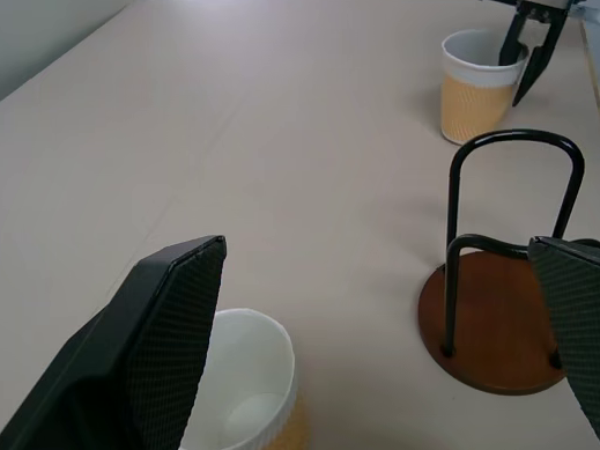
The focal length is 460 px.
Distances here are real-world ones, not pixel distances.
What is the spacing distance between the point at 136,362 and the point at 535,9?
0.398 m

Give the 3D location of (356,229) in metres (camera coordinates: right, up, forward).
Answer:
(0.047, -0.004, 0.377)

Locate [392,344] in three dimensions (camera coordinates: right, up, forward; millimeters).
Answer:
(62, -80, 302)

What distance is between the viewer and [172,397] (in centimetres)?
7.4

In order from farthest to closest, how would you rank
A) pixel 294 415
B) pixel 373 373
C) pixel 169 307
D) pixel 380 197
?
pixel 380 197
pixel 373 373
pixel 294 415
pixel 169 307

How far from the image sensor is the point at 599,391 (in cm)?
7.5

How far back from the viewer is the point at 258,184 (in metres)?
0.445

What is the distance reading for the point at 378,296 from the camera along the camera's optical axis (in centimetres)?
32.9

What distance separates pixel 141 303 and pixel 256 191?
14.62 inches

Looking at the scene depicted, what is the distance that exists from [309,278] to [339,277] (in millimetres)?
24

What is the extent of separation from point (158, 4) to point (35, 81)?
11.27 inches

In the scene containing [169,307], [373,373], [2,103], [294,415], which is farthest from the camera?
[2,103]

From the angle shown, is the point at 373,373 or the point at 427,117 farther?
the point at 427,117

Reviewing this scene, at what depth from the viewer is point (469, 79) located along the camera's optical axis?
1.238 ft

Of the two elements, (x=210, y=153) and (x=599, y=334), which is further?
(x=210, y=153)

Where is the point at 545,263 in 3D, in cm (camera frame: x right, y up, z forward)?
(5.2, -0.8, 9.4)

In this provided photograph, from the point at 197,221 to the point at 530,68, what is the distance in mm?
326

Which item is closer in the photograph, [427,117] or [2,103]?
[427,117]

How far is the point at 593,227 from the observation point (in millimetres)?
332

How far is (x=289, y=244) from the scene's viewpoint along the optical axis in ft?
1.253

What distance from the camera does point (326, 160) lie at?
449 mm

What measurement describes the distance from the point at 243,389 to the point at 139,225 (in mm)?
224

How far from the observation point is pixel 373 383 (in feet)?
0.941
